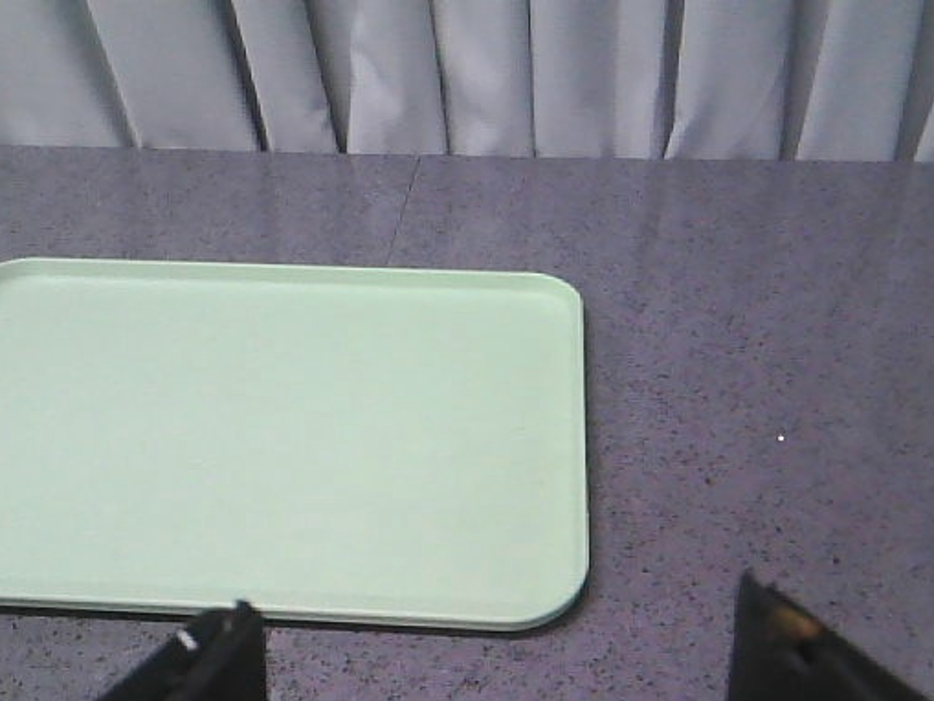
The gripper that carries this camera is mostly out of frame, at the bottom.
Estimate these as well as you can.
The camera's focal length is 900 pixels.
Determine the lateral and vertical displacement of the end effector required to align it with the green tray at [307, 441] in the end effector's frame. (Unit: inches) 3.5 to the left, then 3.8 down
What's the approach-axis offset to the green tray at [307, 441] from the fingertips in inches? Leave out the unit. 12.6
